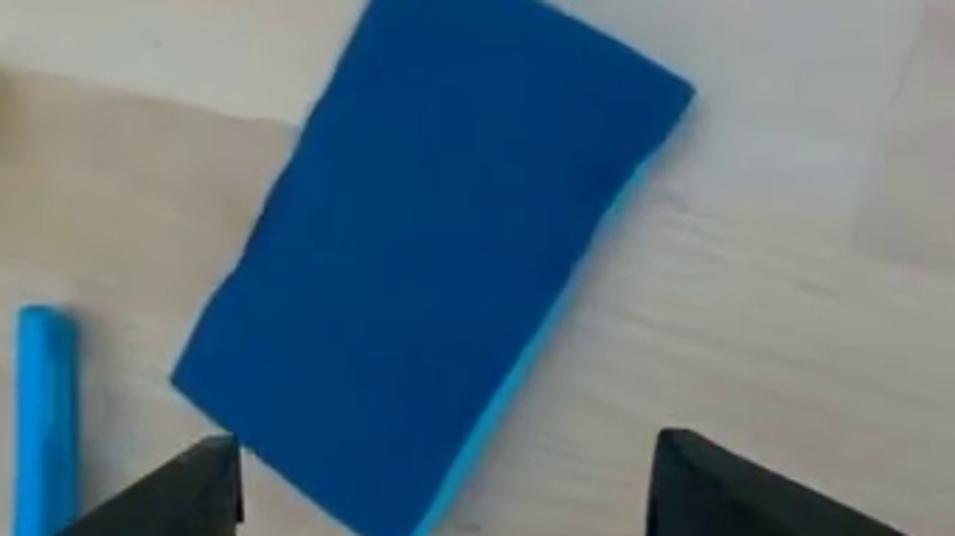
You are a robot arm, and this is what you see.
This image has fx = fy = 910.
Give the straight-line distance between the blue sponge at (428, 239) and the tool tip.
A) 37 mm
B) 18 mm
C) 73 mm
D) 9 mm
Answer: C
